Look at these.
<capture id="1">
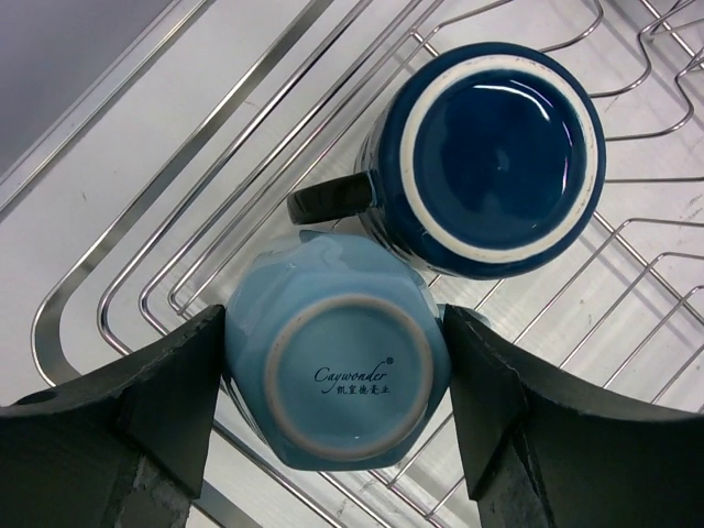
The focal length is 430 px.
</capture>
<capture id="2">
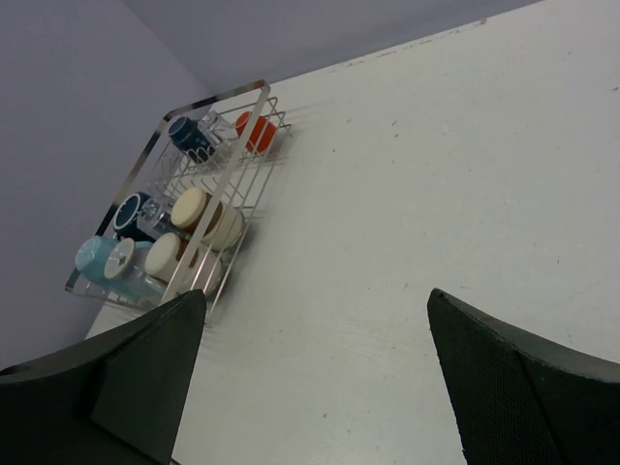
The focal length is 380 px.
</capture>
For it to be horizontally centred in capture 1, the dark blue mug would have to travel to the left.
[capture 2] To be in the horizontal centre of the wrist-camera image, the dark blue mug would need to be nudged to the right.
